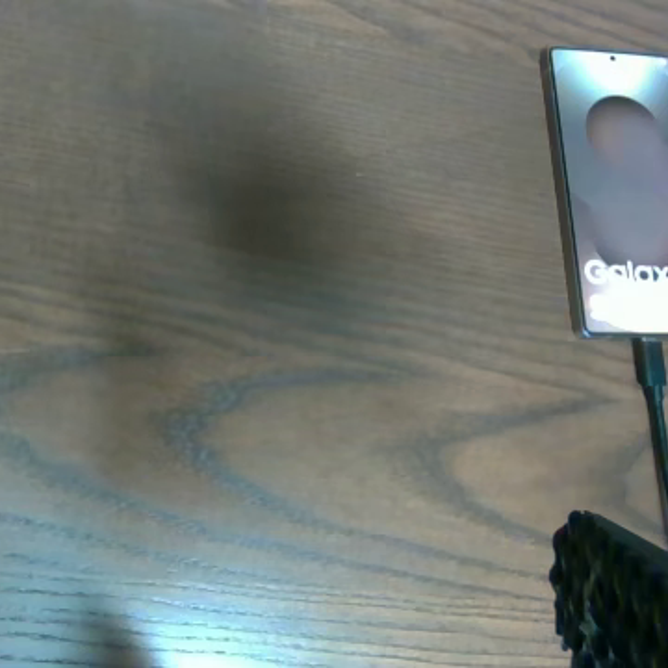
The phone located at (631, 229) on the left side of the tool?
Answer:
Nope
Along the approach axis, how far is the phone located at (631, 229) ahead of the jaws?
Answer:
23.0 centimeters
